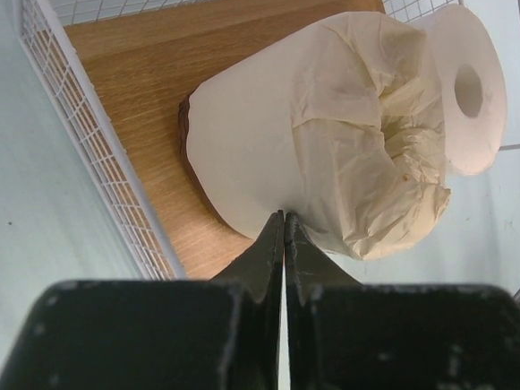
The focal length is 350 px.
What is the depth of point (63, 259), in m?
0.186
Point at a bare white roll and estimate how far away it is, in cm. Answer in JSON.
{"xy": [474, 99], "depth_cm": 24.0}
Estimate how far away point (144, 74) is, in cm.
20.5
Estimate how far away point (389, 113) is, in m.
0.156
